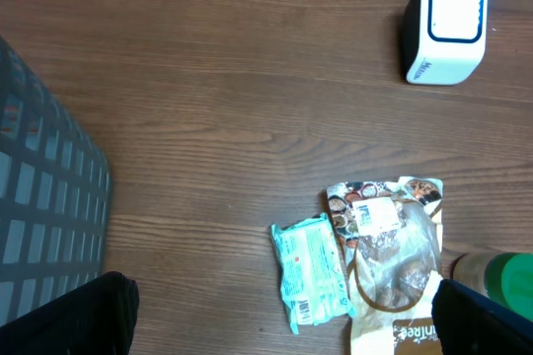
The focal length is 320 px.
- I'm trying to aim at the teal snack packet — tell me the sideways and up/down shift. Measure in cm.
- Right by 3.7 cm, down by 20.3 cm
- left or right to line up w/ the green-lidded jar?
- Right
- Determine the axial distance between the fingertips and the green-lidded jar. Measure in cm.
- About 17.3 cm
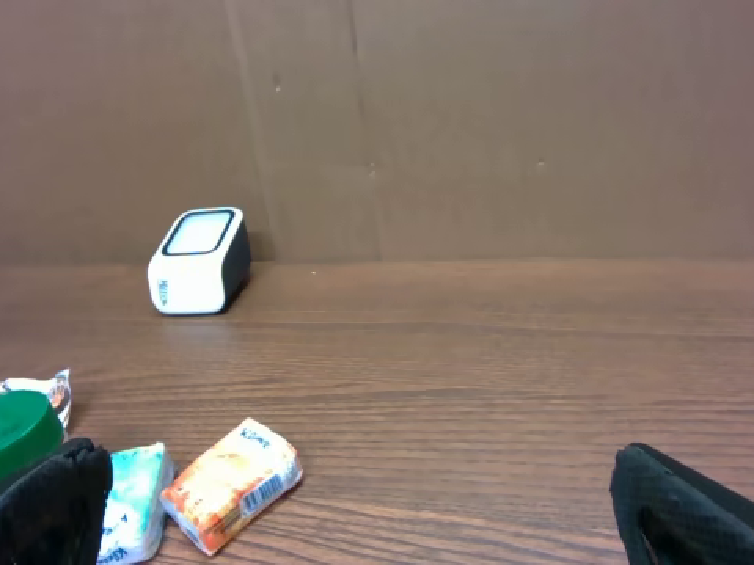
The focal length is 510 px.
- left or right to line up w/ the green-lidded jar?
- Left
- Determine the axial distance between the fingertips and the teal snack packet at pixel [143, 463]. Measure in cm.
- About 17.5 cm
